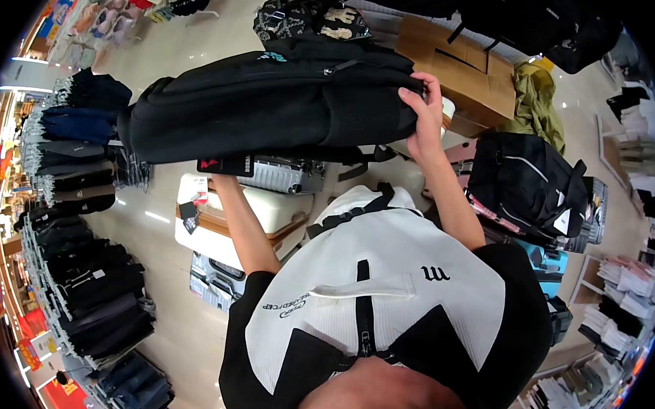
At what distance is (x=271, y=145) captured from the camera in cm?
27.3

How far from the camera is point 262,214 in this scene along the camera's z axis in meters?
0.763

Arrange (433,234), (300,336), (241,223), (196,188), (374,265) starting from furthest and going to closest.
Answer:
(196,188) → (241,223) → (433,234) → (374,265) → (300,336)

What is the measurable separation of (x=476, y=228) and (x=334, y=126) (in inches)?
12.05

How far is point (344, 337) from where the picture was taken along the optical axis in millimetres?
187

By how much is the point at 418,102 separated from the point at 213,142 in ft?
0.906

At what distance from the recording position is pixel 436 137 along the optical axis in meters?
0.295

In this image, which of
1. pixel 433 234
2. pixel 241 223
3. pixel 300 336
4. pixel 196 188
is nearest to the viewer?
pixel 300 336

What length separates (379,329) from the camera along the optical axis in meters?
0.184

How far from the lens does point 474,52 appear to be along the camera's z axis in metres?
0.810

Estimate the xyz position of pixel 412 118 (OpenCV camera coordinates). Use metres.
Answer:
(0.121, -0.124, 0.295)

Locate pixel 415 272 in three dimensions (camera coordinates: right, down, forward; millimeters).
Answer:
(101, 77, 240)

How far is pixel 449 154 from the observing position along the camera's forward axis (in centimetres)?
97.7

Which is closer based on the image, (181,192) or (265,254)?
(265,254)

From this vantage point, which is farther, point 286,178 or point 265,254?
point 286,178

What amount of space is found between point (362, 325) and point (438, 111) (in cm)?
30.4

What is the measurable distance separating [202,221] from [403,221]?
0.786 metres

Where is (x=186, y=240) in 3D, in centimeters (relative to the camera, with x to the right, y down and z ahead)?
(-63.2, 15.4, 87.2)

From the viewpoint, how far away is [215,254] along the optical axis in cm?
87.2

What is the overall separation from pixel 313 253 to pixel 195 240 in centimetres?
74.7

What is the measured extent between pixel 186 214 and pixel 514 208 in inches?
48.34

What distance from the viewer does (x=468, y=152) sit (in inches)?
33.46

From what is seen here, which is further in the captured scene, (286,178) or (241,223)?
(286,178)
